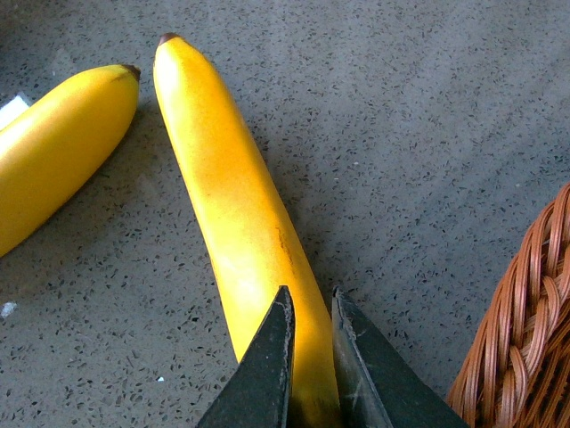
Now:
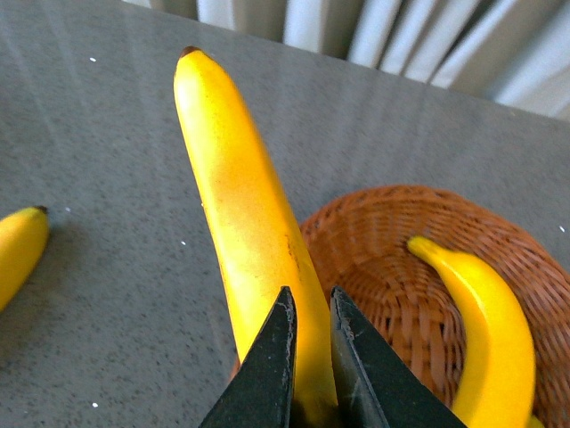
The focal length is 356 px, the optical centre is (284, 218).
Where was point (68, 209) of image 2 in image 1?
hidden
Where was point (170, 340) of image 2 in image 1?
hidden
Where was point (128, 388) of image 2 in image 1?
[211, 368]
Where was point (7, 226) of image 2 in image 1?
[81, 83]
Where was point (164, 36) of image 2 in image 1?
out of view
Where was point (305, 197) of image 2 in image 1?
[522, 129]
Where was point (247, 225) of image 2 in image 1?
moved
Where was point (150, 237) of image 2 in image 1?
[275, 144]
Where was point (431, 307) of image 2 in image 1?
out of view
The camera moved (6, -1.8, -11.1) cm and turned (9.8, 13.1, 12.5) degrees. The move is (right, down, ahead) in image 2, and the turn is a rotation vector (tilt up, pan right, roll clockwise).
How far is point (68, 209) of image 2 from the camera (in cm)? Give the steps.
Match in image 1: hidden, so can't triangulate
Depth by eye: about 31.4 cm
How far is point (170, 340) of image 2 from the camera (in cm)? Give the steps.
Match in image 1: hidden, so can't triangulate
Depth by eye: about 26.4 cm
